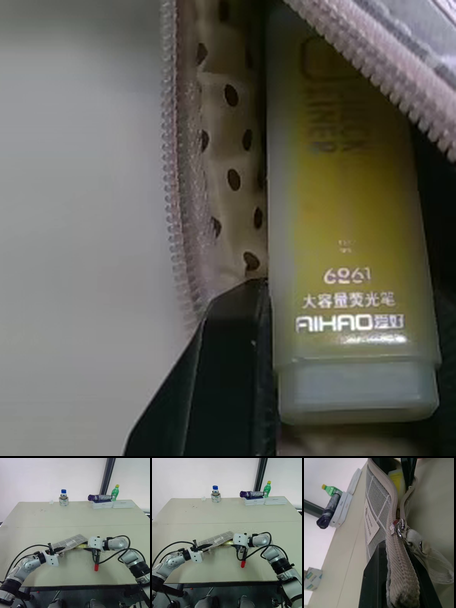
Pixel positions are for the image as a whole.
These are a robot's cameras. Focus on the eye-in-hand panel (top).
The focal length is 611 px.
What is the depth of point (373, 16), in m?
0.072
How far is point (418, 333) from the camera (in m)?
0.081
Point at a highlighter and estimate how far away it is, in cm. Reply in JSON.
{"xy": [342, 244], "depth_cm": 8.8}
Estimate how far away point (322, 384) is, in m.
0.079
